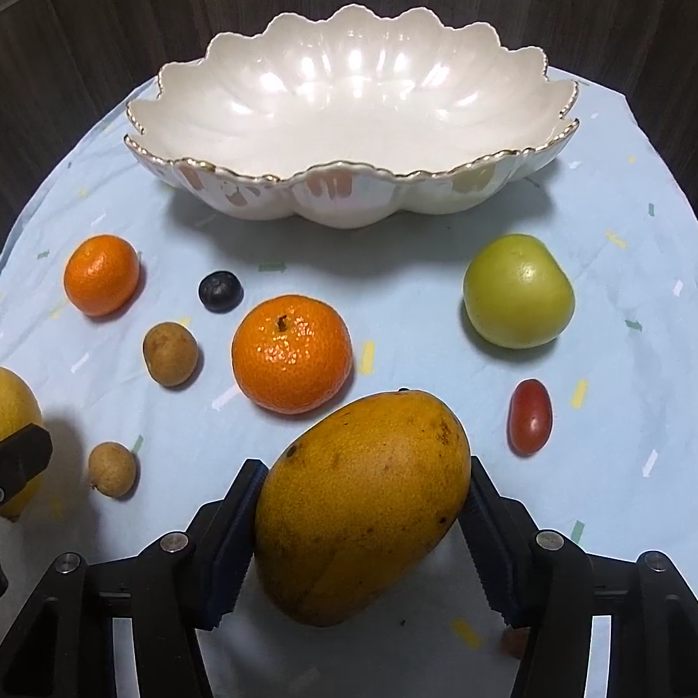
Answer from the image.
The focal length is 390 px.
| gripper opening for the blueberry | 21 mm |
